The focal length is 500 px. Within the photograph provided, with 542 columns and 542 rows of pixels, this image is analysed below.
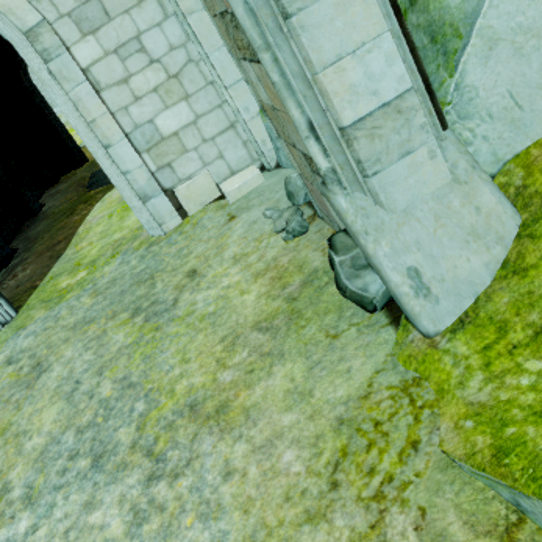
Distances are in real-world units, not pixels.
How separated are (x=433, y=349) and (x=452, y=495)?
839mm

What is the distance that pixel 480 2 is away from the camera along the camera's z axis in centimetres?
330

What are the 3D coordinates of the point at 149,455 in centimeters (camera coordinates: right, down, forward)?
(-88, 127, 368)

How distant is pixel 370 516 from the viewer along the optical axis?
261 centimetres

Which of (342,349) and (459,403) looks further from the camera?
(342,349)

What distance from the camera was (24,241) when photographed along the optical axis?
457 inches

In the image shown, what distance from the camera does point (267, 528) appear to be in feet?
9.24

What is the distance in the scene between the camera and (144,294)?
5905 millimetres

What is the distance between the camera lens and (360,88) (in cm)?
283

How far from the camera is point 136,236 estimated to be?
7.95 m

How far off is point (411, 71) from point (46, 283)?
23.2 feet

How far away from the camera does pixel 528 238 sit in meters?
3.11

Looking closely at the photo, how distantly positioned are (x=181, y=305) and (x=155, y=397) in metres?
1.22

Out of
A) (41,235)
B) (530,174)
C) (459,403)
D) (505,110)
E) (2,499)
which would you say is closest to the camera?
(459,403)

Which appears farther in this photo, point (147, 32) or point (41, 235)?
point (41, 235)

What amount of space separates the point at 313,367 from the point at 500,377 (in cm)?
120

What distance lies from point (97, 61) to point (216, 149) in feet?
6.50

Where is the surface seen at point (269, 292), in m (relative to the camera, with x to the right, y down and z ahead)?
(-0.03, 0.17, 4.54)

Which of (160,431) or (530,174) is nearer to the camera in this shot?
(530,174)

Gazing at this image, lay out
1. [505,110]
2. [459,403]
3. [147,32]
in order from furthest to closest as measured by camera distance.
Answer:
1. [147,32]
2. [505,110]
3. [459,403]

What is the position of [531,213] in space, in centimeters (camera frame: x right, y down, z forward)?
(157, -37, 314)

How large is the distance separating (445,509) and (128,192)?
5.75 metres

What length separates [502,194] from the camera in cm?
321
